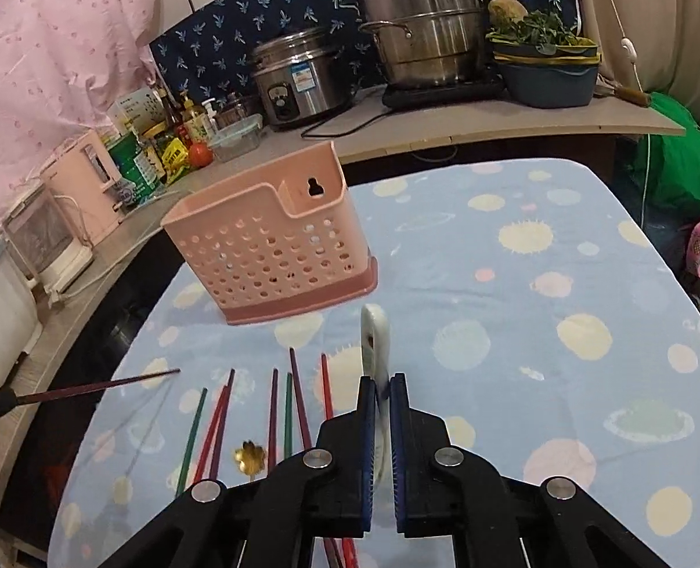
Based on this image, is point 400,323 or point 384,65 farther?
point 384,65

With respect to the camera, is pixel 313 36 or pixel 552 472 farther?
pixel 313 36

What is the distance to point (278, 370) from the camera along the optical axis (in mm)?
328

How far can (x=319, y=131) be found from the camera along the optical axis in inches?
31.61

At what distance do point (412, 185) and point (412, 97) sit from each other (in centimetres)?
33.6

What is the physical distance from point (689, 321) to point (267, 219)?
0.389 m

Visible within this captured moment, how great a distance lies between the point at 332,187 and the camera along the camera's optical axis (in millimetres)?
355

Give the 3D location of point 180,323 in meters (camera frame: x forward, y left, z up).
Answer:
(0.446, 0.229, -0.051)

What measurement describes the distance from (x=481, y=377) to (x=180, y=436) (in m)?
0.282

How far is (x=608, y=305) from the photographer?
0.252m

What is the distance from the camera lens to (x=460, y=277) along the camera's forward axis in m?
0.337

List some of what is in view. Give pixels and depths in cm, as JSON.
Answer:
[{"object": "white ceramic spoon", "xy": [375, 339], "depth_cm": 11.9}, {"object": "small gold spoon", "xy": [249, 458], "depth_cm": 25.4}, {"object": "rice cooker", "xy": [294, 84], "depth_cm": 80.9}, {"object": "steel steamer pot", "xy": [422, 23], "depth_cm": 59.5}, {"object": "blue dotted tablecloth", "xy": [526, 316], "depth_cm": 27.5}, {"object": "pink perforated utensil basket", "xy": [274, 246], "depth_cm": 33.1}]

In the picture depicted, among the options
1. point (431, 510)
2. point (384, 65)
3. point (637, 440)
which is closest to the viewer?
point (431, 510)

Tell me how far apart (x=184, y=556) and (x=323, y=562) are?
192 mm

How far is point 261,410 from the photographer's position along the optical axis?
0.977ft

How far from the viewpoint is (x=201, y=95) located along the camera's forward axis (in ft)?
3.801

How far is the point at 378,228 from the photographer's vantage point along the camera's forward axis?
0.454 meters

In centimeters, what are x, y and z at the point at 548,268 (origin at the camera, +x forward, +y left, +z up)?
(30.7, -18.9, 1.7)
